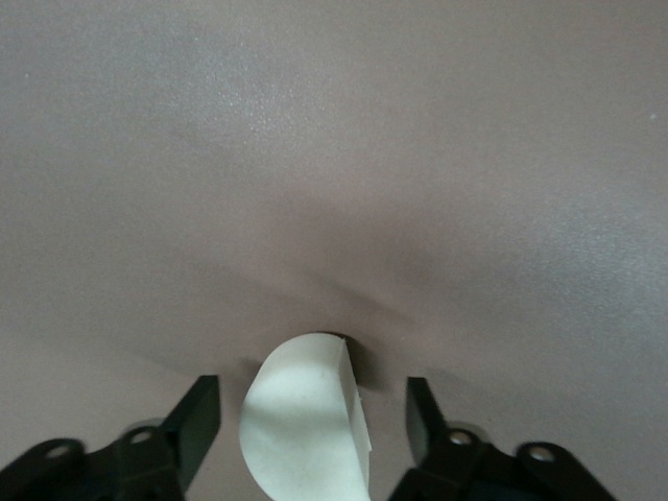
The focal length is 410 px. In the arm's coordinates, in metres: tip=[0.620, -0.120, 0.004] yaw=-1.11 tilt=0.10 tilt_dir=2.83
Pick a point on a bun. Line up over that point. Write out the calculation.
Bun: at (297, 428)
Going straight down, the gripper lands at: (311, 407)
Error right in the picture ~ -0.001 m
Error up in the picture ~ 0.007 m (measured parallel to the ground, though from here the point appears below the landing spot)
Picture right, in the arm's axes = (cos(yaw), sin(yaw)) = (cos(-1.11), sin(-1.11)) = (0.445, -0.896)
Picture up, in the arm's axes = (-sin(yaw), cos(yaw)) = (0.896, 0.445)
Move = error right * picture right + error up * picture up = -0.001 * (0.445, -0.896) + 0.007 * (0.896, 0.445) = (0.006, 0.004) m
Target = tip + move = (0.620, -0.120) + (0.006, 0.004) = (0.626, -0.116) m
Distance to move = sqrt(0.006**2 + 0.004**2) = 0.007 m
Lined up before moving (within 0.02 m)? 0.007 < 0.02, so yes
